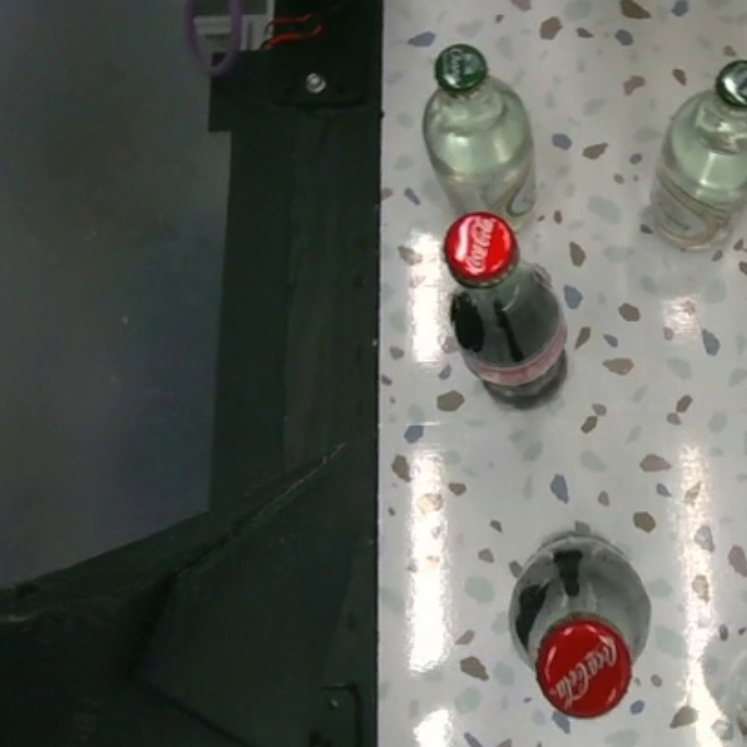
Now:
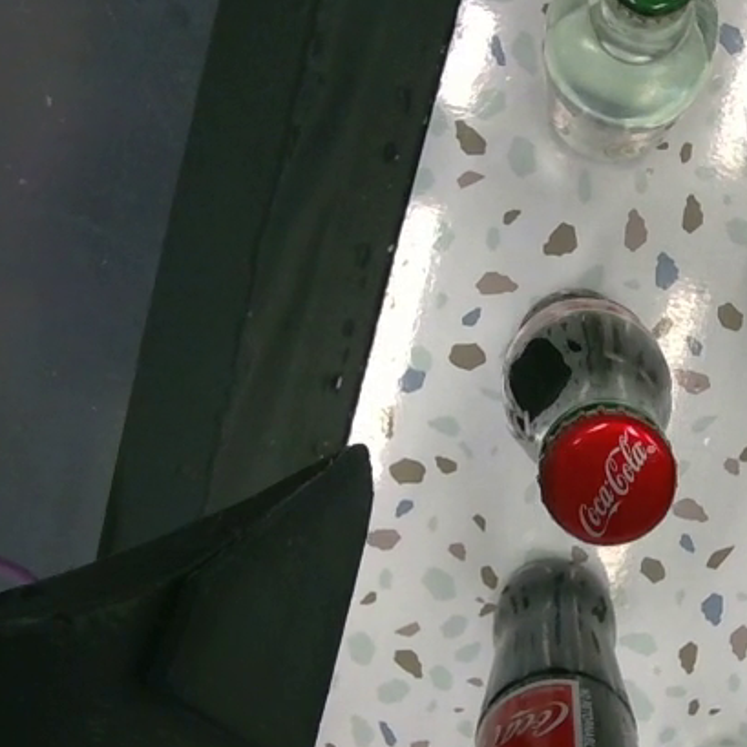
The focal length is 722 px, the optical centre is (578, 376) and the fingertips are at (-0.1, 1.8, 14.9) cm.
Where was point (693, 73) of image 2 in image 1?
[519, 129]
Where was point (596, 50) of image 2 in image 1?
[460, 141]
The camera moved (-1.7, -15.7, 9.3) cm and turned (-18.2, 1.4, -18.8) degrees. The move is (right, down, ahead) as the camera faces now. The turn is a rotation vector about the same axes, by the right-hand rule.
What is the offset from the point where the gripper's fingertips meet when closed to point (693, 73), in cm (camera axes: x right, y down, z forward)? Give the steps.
In image 1: (519, 129)
Lens distortion: small
With the camera's turn undone = (519, 129) rotated by (18.2, -1.4, 18.8) degrees = (629, -177)
Shift in y = -177 - 73 = -250 px
Pixels from centre = -177 - 376 = -553 px
Depth = (focal length * move down - pixels from centre * move ahead) / shift = (722 * (-15.7) - (-553) * 9.3) / (-250) = (-11335.4 - (-5142.9)) / (-250) = -6192.5 / (-250) = 24.8 cm
Right of the camera = (x - centre x) * depth / focal length = (693 - 578) * 24.8 / 722 = 4.0 cm
Down from the camera = (y - centre y) * depth / focal length = (73 - 376) * 24.8 / 722 = -10.4 cm
Offset = (right, down, depth) - fingertips = (4.0, -10.4, 24.8) - (-0.1, 1.8, 14.9) = (4.1, -12.2, 9.9) cm
Between the fingers? no
